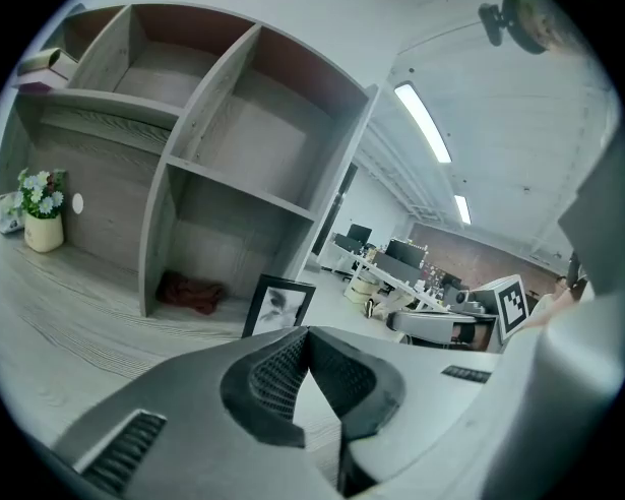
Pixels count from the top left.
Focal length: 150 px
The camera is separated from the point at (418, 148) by 2005 mm.
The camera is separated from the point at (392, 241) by 2315 mm.
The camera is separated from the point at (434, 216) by 3761 mm.
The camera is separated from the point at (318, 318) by 1800 mm.
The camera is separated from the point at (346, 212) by 3623 mm.
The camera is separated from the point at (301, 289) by 289 mm.
